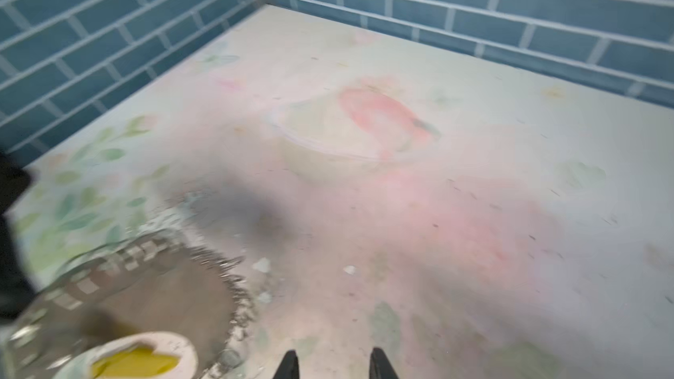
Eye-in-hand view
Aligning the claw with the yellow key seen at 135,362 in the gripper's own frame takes 19 centimetres to the left and 16 centimetres down.
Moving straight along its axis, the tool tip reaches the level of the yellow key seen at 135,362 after 12 centimetres.
